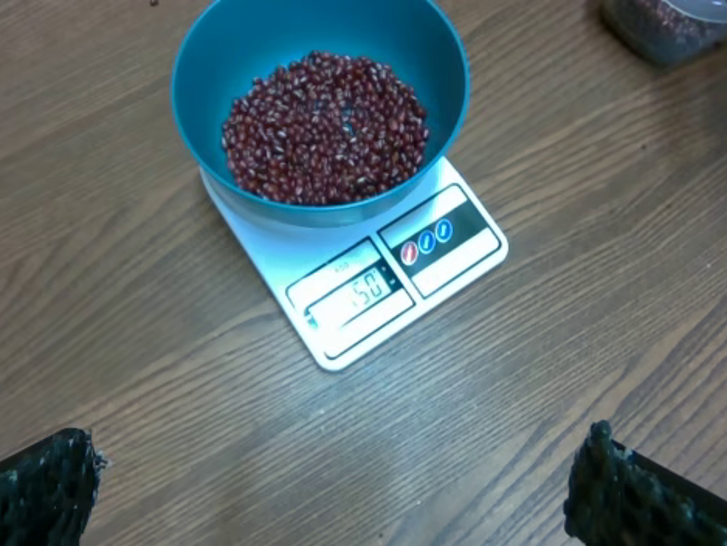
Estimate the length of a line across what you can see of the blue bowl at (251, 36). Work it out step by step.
Actual size ≈ 16.3 cm
Edge pixels: (174, 113), (464, 113)
Size in the image = 464 - 174 = 290 px
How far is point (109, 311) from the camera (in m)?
0.347
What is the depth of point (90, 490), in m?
0.095
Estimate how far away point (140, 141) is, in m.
0.390
